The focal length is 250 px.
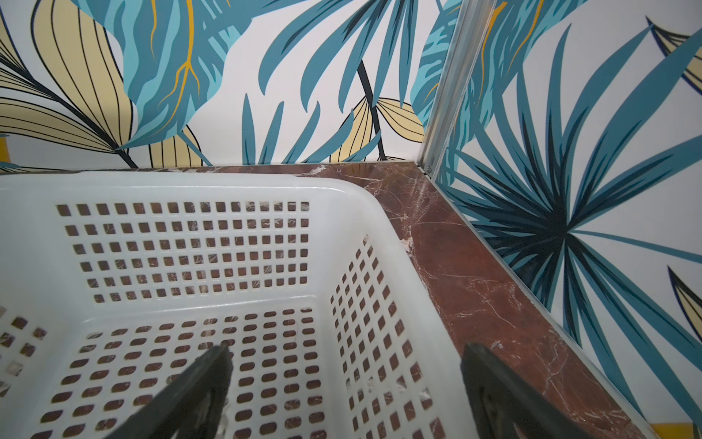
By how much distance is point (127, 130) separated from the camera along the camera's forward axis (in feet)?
1.21

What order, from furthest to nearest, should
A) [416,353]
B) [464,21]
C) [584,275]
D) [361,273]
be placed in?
1. [464,21]
2. [584,275]
3. [361,273]
4. [416,353]

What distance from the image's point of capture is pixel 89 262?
0.18 m

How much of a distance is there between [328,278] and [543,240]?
0.29m

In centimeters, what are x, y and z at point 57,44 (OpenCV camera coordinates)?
(-35.4, -19.6, 30.2)

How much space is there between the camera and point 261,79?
378 mm

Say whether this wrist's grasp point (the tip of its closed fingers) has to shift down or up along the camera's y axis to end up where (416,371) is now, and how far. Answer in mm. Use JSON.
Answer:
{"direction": "down", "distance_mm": 21}

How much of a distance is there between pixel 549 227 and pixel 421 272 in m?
0.18

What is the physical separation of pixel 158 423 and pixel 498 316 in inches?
11.04

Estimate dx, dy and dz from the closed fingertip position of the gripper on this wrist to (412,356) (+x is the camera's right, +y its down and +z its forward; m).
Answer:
(0.034, 0.015, 0.028)

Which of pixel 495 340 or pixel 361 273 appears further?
pixel 495 340

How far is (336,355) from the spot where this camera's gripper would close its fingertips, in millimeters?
112

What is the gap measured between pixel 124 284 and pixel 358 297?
183 millimetres

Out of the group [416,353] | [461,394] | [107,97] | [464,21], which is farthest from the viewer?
[464,21]

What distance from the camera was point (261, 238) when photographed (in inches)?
7.89

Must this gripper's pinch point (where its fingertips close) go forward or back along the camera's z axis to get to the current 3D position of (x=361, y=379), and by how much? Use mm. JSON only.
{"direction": "forward", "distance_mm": 65}

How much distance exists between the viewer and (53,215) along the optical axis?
0.528 ft

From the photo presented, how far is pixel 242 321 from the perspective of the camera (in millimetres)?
212

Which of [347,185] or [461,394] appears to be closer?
[461,394]

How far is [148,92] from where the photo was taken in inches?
13.83

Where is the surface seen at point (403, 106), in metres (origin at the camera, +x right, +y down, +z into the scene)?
(0.108, -0.189, 0.456)

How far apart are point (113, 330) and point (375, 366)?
0.20 m

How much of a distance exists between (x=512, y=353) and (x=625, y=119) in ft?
0.76

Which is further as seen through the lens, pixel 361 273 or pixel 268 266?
pixel 268 266

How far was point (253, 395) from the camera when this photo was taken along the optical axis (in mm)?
173

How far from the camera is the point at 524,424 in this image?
6.4cm

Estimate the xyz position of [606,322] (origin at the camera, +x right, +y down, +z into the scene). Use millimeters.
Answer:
(279, 106, 262)
